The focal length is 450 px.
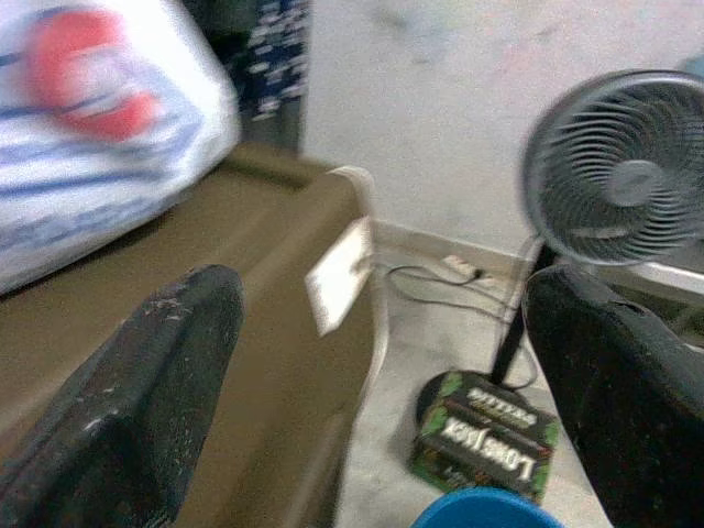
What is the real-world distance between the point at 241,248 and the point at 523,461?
754 millimetres

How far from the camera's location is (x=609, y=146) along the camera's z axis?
0.569 meters

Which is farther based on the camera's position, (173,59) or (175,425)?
(173,59)

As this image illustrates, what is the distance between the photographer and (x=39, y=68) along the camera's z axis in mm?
193

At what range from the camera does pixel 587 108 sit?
547 millimetres

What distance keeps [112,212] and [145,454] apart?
8.32 inches

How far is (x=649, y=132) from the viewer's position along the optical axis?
556 mm

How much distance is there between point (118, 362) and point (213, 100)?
29.7 centimetres

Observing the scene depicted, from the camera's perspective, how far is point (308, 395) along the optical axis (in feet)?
0.950

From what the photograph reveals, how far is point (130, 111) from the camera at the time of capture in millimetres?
222

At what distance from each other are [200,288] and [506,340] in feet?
2.948

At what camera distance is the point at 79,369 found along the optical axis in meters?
0.063

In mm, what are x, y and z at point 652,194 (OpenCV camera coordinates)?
(394, -96, 587)

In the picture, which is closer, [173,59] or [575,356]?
[575,356]

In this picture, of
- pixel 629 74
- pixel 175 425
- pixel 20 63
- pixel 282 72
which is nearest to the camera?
pixel 175 425

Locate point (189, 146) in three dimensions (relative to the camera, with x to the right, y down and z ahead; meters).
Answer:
(-0.103, -0.075, 0.278)

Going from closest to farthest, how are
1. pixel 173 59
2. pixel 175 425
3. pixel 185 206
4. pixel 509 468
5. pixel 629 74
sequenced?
pixel 175 425 → pixel 173 59 → pixel 185 206 → pixel 629 74 → pixel 509 468

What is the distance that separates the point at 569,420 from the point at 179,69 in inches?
11.71

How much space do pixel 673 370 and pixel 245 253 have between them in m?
0.236

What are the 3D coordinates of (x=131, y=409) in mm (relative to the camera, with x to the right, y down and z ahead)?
(-28, 18, 56)

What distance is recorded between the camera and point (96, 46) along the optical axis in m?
0.202

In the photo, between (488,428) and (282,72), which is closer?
(488,428)

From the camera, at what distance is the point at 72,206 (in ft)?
0.718
